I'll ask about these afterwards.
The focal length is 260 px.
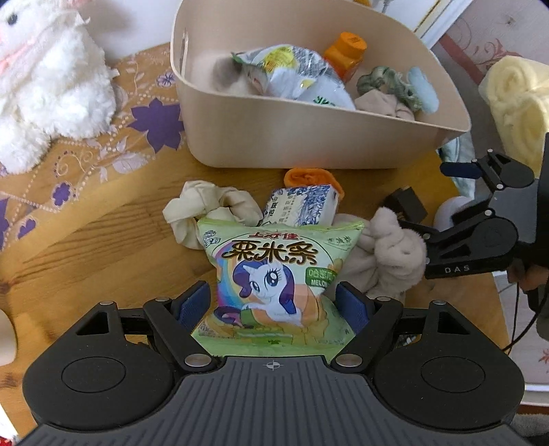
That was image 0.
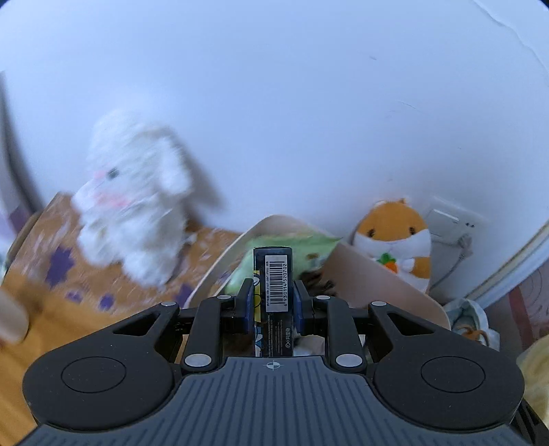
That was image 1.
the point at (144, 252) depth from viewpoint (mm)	300
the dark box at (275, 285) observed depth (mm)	128
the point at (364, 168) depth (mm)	327
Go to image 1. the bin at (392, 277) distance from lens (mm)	298
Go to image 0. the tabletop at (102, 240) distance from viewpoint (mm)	205
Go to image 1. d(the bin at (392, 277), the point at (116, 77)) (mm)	437
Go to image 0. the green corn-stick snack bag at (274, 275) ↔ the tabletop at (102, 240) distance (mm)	181
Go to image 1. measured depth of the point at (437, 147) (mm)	283
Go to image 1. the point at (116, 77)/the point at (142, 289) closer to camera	point at (116, 77)
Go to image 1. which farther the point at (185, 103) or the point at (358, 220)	point at (358, 220)
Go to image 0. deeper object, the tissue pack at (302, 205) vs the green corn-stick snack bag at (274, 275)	tissue pack
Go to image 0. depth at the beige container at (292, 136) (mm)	186
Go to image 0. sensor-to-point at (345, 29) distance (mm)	256
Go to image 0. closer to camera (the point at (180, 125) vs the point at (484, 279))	point at (180, 125)
